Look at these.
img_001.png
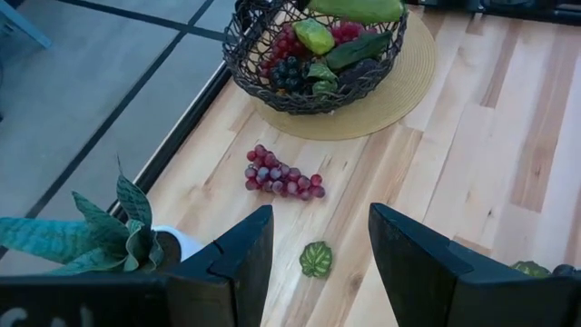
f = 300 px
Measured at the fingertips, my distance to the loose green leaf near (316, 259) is 12.8 inches.
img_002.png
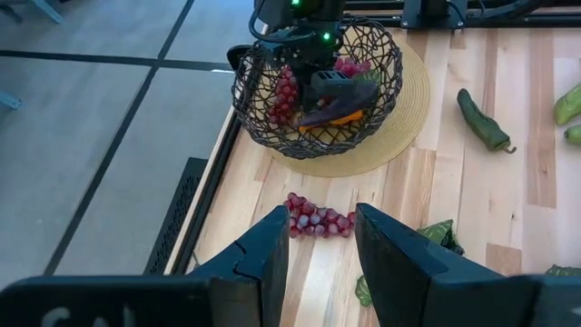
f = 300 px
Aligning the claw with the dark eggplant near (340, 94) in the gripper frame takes 2.2 inches right and 0.3 inches up.
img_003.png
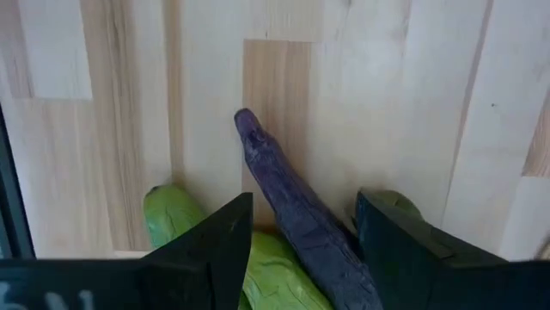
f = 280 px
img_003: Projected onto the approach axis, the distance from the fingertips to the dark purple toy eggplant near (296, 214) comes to 1.3 inches.
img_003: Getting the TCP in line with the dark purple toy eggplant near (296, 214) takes 0.0 inches left and 1.0 inches down.
